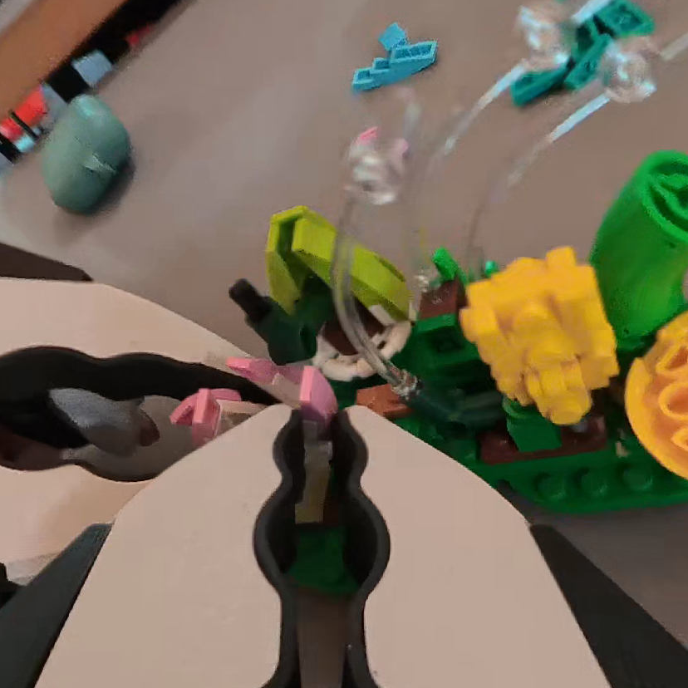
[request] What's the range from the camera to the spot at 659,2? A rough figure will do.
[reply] 21 centimeters
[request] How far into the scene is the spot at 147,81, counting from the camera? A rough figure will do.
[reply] 40 centimeters
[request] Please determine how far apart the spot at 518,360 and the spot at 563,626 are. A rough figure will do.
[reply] 4 centimeters
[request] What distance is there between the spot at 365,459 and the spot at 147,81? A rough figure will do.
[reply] 35 centimeters
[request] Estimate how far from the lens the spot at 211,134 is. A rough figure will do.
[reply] 32 centimeters
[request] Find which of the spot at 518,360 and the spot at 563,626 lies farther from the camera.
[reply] The spot at 518,360
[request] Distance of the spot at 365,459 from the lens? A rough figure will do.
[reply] 11 centimeters
